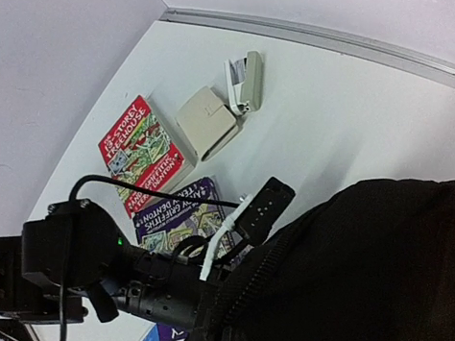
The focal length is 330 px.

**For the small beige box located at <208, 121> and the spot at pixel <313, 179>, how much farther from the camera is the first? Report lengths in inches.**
3.4 inches

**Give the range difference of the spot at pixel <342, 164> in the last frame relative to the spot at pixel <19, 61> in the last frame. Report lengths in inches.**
-6.3 inches

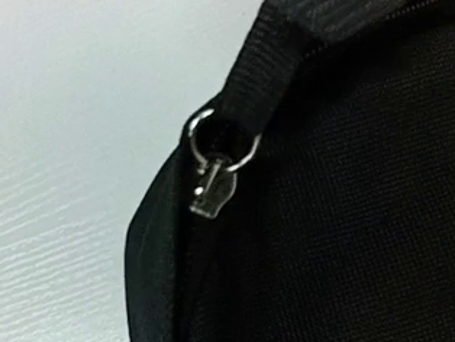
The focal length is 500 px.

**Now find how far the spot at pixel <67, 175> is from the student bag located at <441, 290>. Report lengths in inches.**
6.3 inches

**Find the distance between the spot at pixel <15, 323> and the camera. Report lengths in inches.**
7.7 inches

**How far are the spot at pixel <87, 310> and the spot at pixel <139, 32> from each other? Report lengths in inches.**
5.2 inches

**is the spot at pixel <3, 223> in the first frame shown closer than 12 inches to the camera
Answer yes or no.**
No

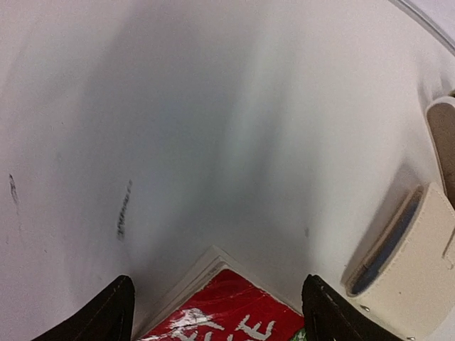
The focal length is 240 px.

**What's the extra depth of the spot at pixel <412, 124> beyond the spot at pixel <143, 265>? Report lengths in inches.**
0.8 inches

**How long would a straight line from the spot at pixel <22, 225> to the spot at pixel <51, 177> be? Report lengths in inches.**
1.2 inches

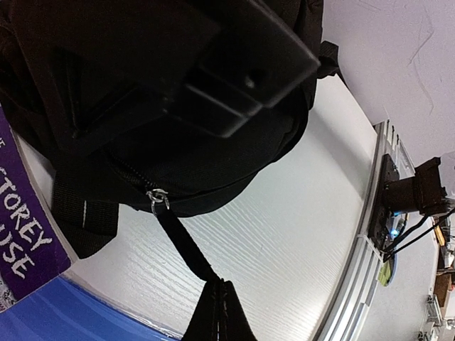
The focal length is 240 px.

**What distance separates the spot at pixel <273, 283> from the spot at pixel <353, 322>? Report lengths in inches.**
7.0 inches

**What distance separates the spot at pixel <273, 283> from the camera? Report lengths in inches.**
9.1 inches

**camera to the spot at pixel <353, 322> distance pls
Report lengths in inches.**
10.5 inches

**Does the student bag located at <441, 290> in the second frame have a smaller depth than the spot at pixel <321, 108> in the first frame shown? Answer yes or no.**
Yes

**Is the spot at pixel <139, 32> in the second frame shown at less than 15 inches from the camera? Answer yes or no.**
Yes

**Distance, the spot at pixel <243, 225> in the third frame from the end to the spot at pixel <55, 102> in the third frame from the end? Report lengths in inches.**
4.5 inches

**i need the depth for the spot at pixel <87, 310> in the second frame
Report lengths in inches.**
7.7 inches

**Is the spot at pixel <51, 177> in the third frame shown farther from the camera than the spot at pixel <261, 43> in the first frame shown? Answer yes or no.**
No

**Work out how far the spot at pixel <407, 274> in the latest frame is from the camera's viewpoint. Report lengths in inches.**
15.5 inches

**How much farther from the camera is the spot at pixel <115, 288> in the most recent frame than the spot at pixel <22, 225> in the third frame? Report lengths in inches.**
2.8 inches

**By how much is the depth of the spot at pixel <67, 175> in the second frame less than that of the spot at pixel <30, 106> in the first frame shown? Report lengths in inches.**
15.4 inches

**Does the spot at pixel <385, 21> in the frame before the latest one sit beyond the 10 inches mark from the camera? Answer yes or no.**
No

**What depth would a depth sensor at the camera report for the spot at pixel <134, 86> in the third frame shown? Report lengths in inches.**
3.9 inches

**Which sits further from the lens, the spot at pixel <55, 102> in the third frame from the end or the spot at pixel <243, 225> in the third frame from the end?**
The spot at pixel <55, 102> in the third frame from the end

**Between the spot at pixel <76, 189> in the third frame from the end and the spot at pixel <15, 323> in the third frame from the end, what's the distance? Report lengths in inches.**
2.6 inches

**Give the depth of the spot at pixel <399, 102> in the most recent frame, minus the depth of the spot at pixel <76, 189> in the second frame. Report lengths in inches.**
7.7 inches

